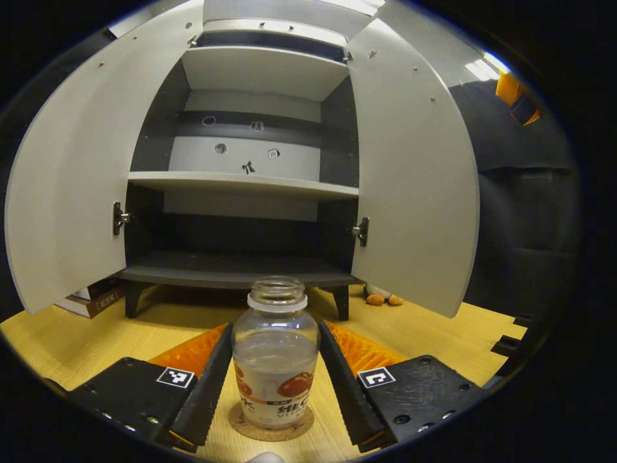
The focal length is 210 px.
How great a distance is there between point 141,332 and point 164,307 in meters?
0.130

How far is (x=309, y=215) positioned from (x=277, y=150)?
254mm

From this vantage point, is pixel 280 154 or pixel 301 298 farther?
pixel 280 154

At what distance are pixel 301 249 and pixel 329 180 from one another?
266 mm

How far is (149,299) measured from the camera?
38.1 centimetres

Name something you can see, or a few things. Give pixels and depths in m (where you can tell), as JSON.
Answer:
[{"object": "book", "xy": [92, 299]}, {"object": "round cork coaster", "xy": [252, 432]}, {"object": "grey cabinet", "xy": [243, 183], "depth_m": 0.337}]

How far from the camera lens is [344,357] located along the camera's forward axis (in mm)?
90

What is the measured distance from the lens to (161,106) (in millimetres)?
295

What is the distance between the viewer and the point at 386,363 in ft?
0.264

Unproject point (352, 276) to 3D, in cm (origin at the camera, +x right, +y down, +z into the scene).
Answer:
(9.4, 10.5, 42.1)

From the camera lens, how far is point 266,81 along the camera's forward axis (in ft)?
1.581

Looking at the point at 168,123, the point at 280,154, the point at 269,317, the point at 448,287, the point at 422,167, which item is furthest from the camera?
the point at 280,154

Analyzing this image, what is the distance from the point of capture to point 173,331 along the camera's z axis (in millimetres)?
296

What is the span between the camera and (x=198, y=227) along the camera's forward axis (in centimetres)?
53.6

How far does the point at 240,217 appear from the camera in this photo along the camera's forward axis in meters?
0.581

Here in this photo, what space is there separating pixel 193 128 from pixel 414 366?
0.716 metres

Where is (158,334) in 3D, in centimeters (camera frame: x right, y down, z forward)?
(-27.7, 22.3, 27.0)

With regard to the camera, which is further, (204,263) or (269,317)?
(204,263)
